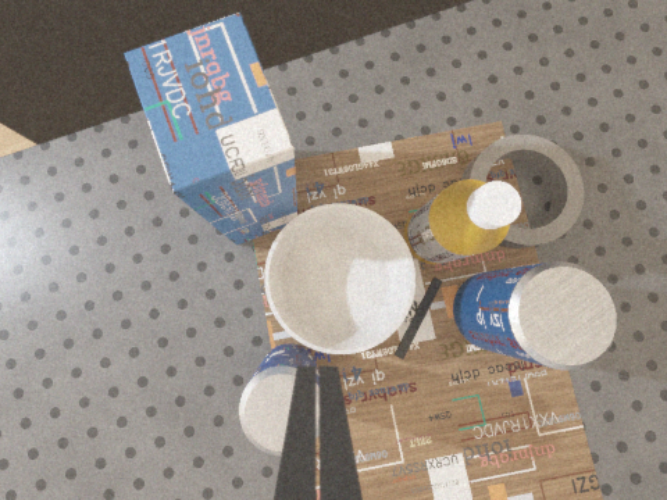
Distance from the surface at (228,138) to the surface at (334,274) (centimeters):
20.5
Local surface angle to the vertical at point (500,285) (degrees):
0
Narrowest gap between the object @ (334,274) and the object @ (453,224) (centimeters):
1.5
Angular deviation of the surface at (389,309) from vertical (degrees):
11
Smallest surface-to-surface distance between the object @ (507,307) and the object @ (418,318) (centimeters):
1.6
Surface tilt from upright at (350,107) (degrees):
90
